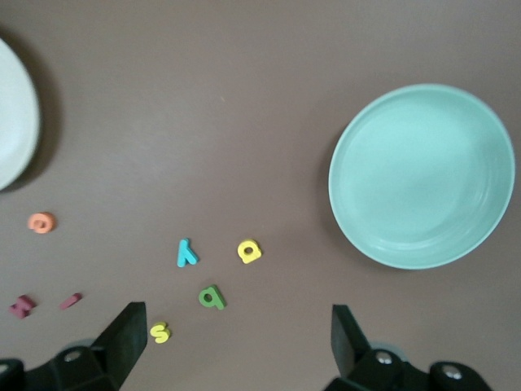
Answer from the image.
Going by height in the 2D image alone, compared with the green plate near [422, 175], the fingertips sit lower.
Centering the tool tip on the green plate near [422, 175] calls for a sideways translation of 20 cm to the right.
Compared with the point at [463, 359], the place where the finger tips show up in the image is higher.
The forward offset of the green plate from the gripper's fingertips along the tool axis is 20 cm.
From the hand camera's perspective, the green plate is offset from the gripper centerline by 6 cm up.
